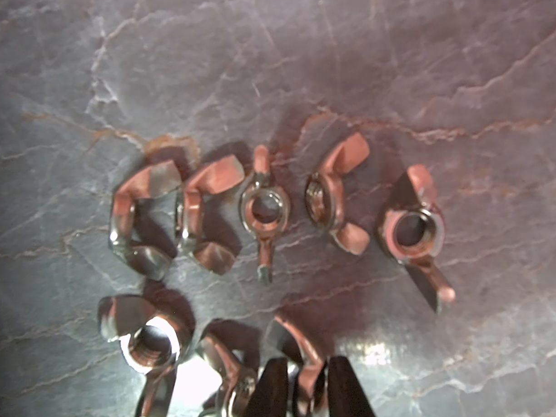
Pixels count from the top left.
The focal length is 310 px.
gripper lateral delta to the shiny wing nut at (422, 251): 3.5 centimetres to the right
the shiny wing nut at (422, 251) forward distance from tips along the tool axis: 1.5 centimetres
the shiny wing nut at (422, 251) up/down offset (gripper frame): 3.4 centimetres up
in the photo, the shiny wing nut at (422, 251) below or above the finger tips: above
